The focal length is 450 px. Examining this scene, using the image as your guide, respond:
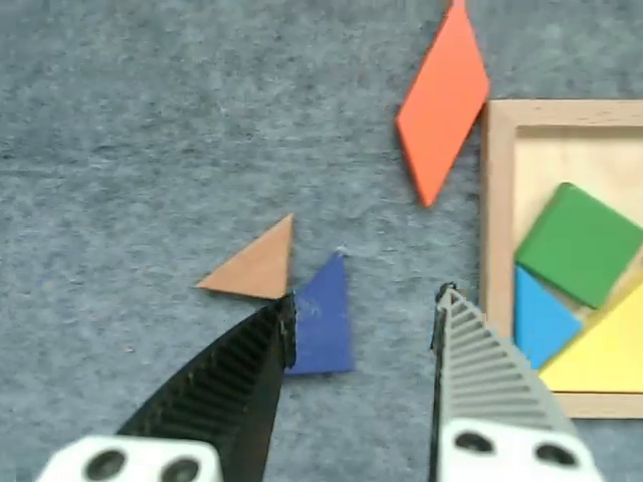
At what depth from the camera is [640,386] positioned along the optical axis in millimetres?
173

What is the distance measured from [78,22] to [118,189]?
64 millimetres

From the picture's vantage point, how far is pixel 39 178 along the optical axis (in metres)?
0.180

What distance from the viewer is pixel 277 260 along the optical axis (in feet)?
0.564

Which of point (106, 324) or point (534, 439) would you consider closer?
point (534, 439)

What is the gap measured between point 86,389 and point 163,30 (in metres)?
0.148

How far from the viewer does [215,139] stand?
0.577ft

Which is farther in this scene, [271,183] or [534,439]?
[271,183]

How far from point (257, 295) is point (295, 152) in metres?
0.057

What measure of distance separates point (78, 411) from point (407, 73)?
0.192m

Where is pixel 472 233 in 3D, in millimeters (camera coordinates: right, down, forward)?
(59, -3, 178)

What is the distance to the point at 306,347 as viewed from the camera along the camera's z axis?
17.6cm

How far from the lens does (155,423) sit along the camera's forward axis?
0.268ft

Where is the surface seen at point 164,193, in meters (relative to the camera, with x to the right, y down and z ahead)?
(-0.062, -0.019, 0.179)

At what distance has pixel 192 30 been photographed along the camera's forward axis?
0.561 feet

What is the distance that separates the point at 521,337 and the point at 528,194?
5.5 cm

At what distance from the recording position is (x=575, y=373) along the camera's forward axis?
174 millimetres

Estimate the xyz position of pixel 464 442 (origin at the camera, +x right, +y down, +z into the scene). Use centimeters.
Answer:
(2.3, 3.3, 7.5)

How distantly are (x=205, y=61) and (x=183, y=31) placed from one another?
1.4cm

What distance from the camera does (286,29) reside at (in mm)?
170

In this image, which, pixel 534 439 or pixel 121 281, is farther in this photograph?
pixel 121 281
